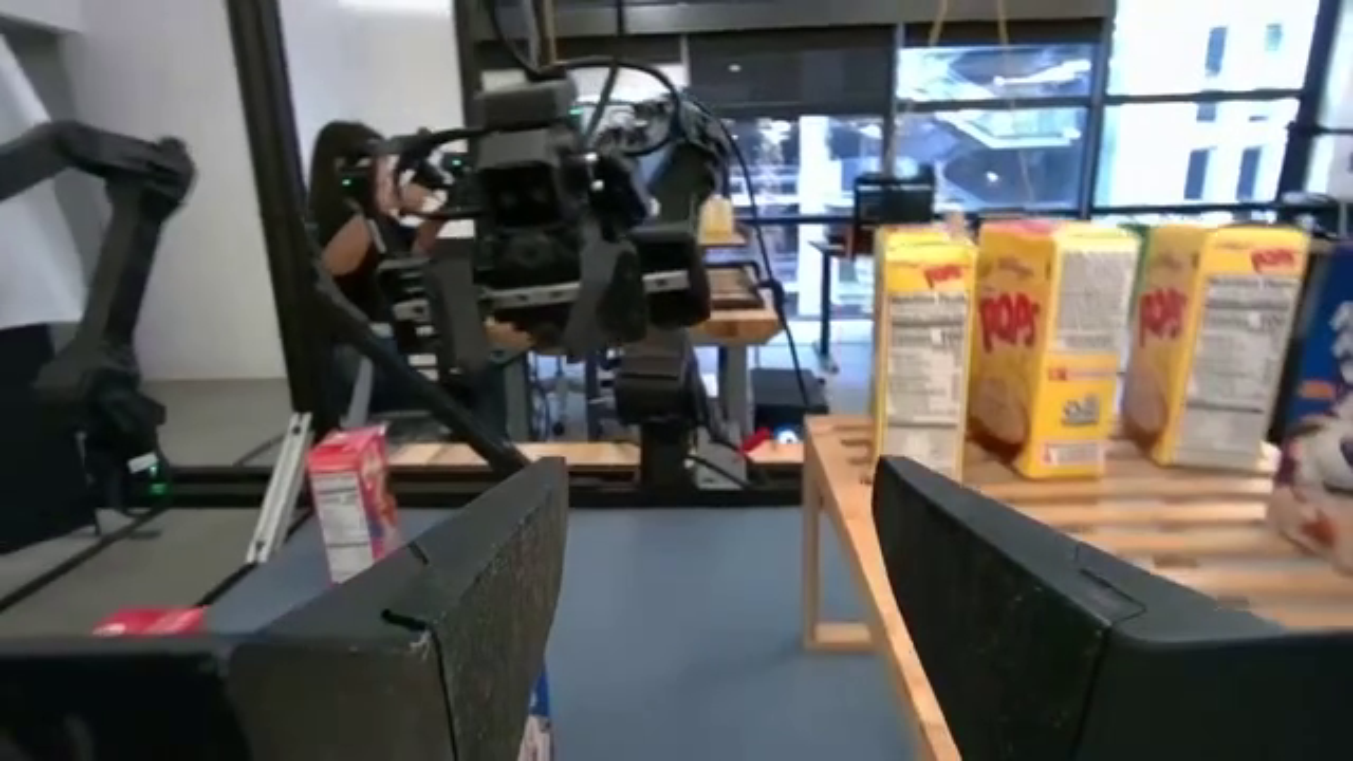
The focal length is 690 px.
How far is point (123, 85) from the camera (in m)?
3.37
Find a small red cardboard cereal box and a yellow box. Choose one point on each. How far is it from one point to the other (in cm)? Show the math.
Small red cardboard cereal box: pixel (349, 463), depth ≈ 55.3 cm
Yellow box: pixel (1222, 271), depth ≈ 32.6 cm
Offset across the image ≈ 53.5 cm
Depth offset = 55.3 − 32.6 = 22.7 cm
Total distance = √(offset across the image² + depth offset²) = √(53.5² + 22.7²) = 58.1 cm
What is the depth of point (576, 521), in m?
0.71
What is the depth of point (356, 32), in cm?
343.3
